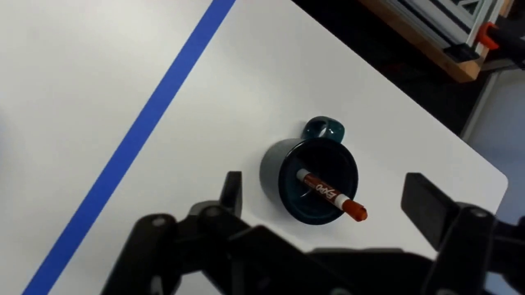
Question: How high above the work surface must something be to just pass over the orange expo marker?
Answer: About 12.5 centimetres.

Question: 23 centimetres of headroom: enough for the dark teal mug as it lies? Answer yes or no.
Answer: Yes.

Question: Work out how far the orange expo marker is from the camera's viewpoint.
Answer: About 32.9 centimetres.

